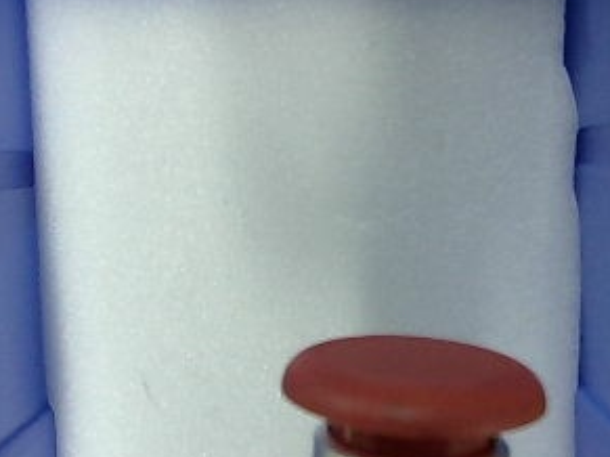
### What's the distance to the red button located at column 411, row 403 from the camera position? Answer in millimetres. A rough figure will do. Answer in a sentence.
The red button located at column 411, row 403 lies at roughly 127 millimetres from the camera.

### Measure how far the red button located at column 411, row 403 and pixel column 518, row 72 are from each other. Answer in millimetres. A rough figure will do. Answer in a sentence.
The red button located at column 411, row 403 and pixel column 518, row 72 are 198 millimetres apart.

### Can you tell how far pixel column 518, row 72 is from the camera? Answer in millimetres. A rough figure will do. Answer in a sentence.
The camera's distance to pixel column 518, row 72 comes out to 304 millimetres.

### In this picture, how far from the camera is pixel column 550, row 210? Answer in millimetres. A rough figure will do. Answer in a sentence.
The z-distance from the camera to pixel column 550, row 210 is 307 millimetres.

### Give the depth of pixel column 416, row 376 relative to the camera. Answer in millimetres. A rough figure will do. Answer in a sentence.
In this image, the depth of pixel column 416, row 376 is roughly 133 millimetres.

